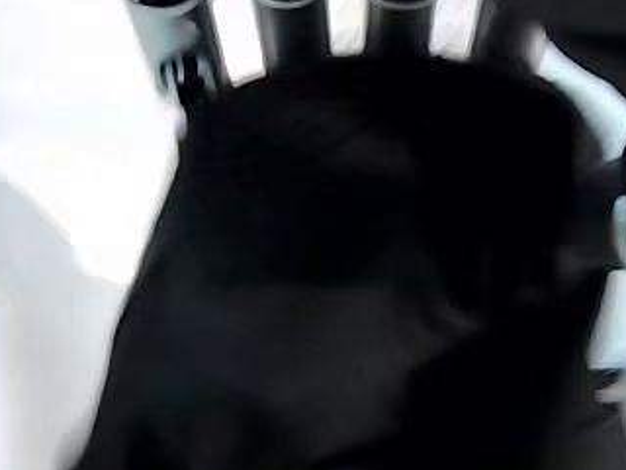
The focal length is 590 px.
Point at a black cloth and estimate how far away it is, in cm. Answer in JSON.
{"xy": [353, 425], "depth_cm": 9.9}
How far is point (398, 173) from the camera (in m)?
0.111
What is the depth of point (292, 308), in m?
0.102
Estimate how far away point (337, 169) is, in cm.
11.1
